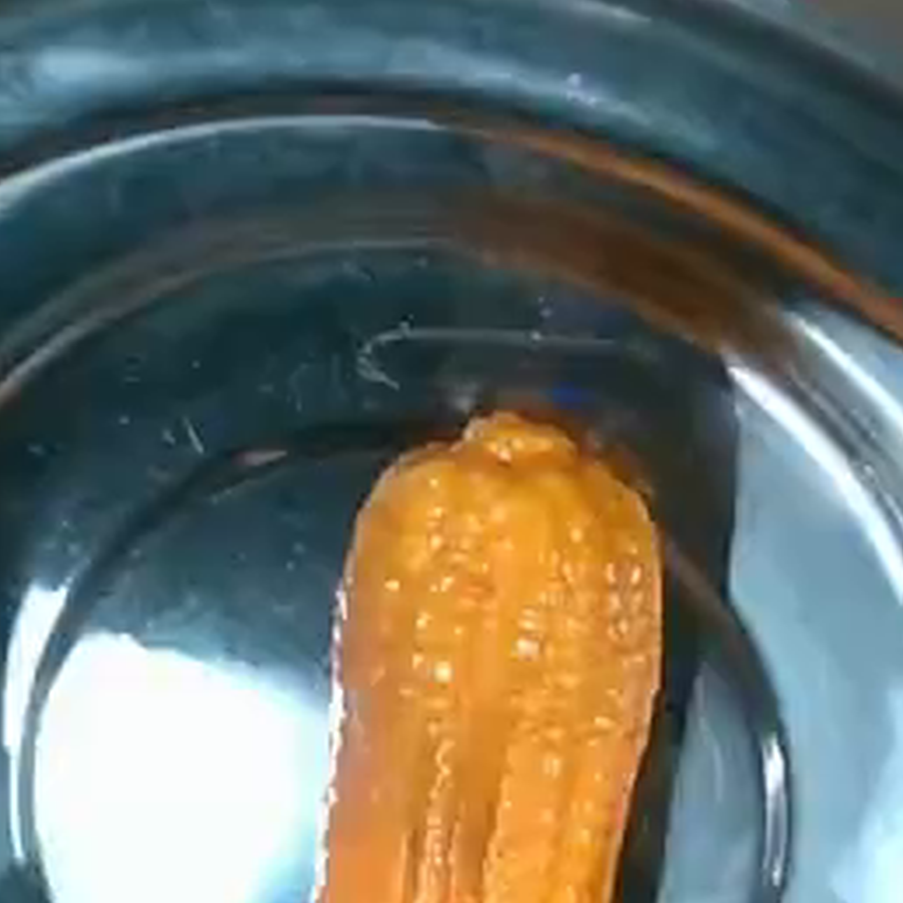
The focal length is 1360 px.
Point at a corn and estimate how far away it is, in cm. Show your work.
Location: (477, 782)
Edge pixels: (326, 836), (622, 864)
Size in the image = √((622 − 326)² + (864 − 836)²) = 297 px
Physical size ≈ 4.2 cm
Depth = focal length × physical size ÷ size in the image = 1360 × 4.2 ÷ 297 = 19.2 cm
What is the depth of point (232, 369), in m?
0.225
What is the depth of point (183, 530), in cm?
23.3
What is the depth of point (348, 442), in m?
0.229
